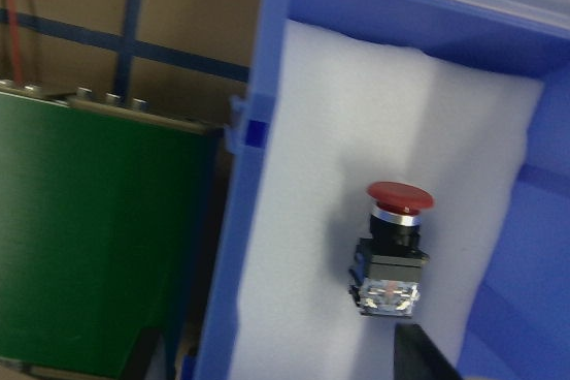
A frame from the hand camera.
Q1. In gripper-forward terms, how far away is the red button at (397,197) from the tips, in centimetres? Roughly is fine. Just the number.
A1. 12

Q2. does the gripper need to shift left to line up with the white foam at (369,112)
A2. No

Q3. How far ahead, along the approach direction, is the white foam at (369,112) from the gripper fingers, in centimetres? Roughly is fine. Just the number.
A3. 15

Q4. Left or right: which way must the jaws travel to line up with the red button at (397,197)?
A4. right

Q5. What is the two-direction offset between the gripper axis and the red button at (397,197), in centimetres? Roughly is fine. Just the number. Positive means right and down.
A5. 8, -3

